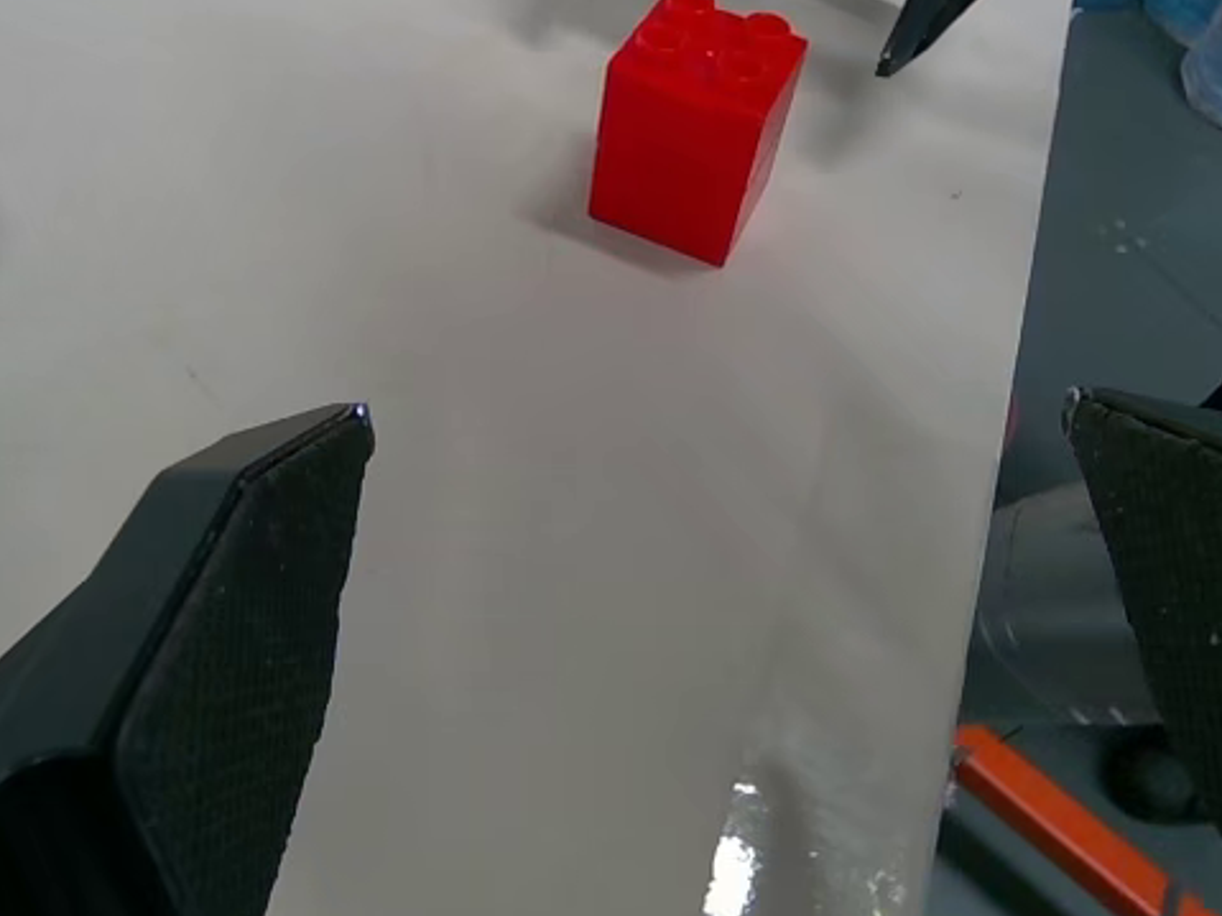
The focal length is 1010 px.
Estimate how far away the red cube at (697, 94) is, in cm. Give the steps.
Actual size: about 4.8 cm
Endpoints: (648, 239), (726, 12)
Size in pixels = sqrt((726 - 648)^2 + (239 - 12)^2) = 240 px
Depth = focal length * actual size / size in pixels = 1010 * 4.8 / 240 = 20.2 cm
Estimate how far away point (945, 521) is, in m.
0.178
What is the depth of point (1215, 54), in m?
1.334
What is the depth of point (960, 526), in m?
0.178
